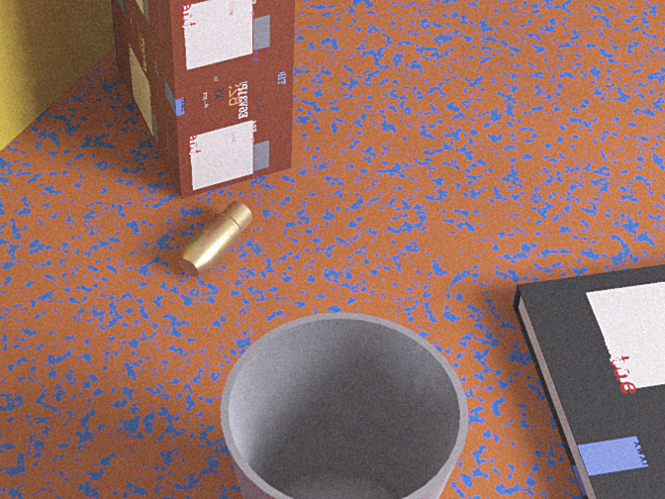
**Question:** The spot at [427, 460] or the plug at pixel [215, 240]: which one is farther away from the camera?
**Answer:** The plug at pixel [215, 240]

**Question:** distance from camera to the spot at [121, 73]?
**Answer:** 30.8 inches

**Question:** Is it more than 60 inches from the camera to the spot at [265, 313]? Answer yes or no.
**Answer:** No

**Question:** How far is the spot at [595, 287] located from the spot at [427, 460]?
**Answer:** 5.7 inches

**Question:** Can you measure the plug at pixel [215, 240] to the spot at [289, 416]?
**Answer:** 5.0 inches

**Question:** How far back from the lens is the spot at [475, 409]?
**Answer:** 25.7 inches

